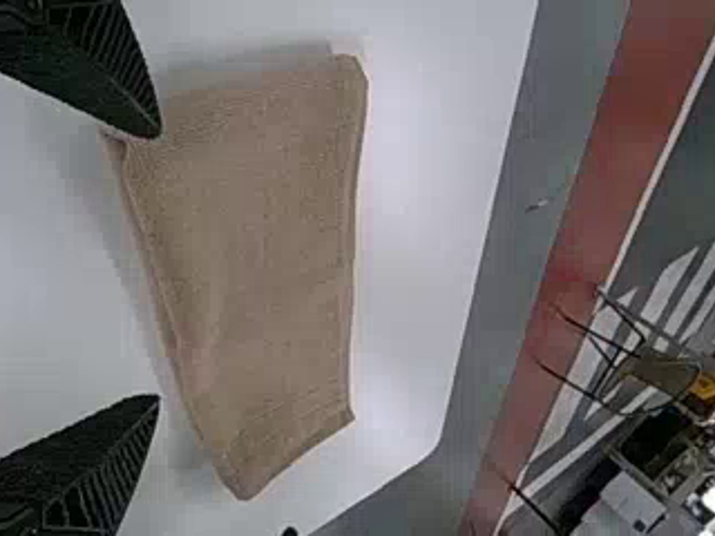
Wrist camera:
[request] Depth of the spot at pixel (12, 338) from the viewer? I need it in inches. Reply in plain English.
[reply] The spot at pixel (12, 338) appears at a camera distance of 12 in.
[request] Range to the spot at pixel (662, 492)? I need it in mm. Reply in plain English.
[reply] Looking through the camera, the spot at pixel (662, 492) is about 7941 mm away.
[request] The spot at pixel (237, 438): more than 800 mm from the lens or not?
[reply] no
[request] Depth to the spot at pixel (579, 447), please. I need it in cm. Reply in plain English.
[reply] From the viewpoint of this photo, the spot at pixel (579, 447) is 616 cm away.
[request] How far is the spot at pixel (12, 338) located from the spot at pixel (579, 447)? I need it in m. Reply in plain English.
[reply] A string stretched from the spot at pixel (12, 338) to the spot at pixel (579, 447) would measure 6.97 m.
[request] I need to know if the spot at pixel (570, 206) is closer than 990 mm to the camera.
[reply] no
